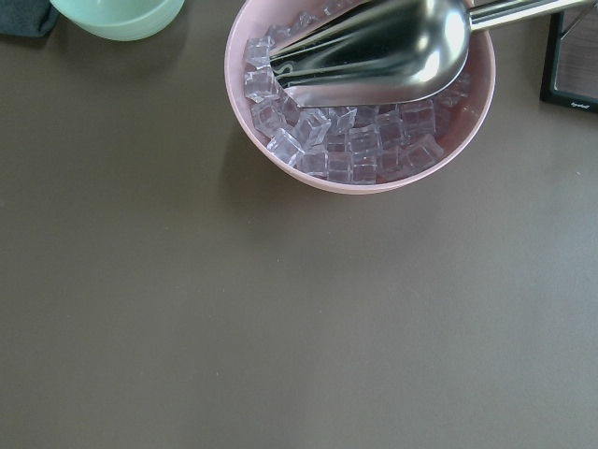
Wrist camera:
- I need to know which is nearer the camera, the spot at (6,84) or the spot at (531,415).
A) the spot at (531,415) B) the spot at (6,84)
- A)
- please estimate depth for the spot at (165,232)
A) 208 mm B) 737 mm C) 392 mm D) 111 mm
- C)
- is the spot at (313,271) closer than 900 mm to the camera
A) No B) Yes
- B)
